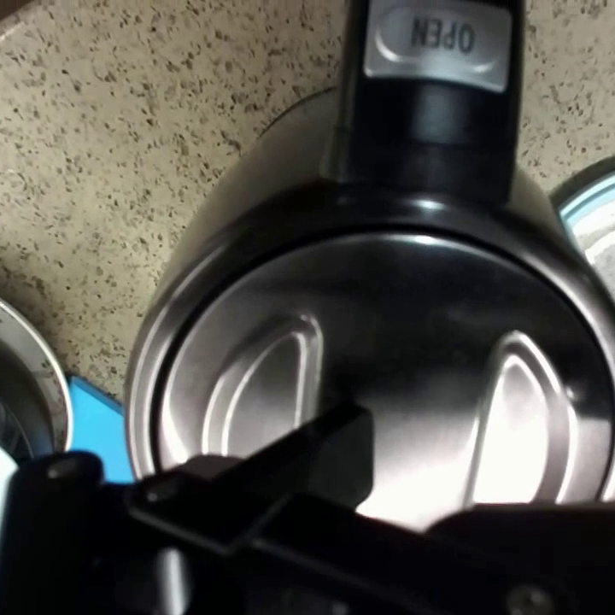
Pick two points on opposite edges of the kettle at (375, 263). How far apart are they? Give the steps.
Physical size ≈ 9.6 cm
Endpoints: (169, 263), (586, 263)
Size in the image = 586 − 169 = 417 px
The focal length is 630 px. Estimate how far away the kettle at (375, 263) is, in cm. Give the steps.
Depth = focal length × physical size / size in the image = 630 × 9.6 / 417 = 14.5 cm
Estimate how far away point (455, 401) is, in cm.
14.8
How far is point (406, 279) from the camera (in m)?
0.137
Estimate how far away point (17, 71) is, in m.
0.333
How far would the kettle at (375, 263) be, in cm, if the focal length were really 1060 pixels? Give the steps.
Depth = focal length × physical size / size in the image = 1060 × 9.6 / 417 = 24.4 cm
